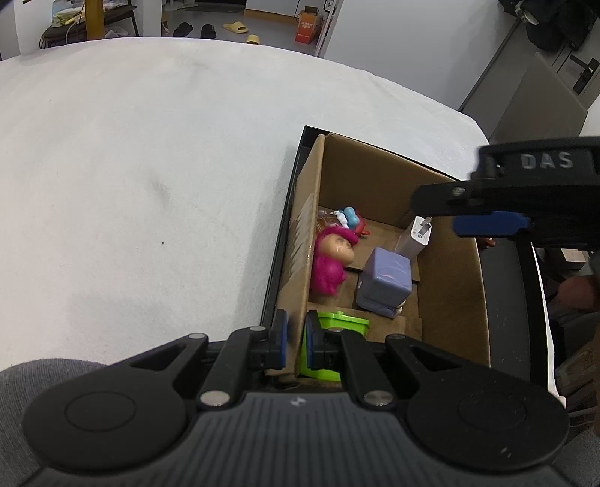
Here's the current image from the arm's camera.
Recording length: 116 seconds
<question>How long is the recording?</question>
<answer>The recording is 116 seconds long.</answer>
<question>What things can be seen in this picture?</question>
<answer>A white-covered table, an open box of small items, a black gripper, slippers and an orange carton.</answer>
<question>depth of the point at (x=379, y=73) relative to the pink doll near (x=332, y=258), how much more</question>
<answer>around 107 cm</answer>
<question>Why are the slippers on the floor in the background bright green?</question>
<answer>They're yellow and black, not green.</answer>
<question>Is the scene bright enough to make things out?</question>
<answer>Yes, the scene is evenly lit and most things are easy to make out.</answer>
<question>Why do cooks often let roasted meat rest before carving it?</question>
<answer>Resting helps the meat hold on to its juices when it is cut.</answer>
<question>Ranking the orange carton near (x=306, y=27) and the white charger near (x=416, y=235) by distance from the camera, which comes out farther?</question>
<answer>the orange carton</answer>
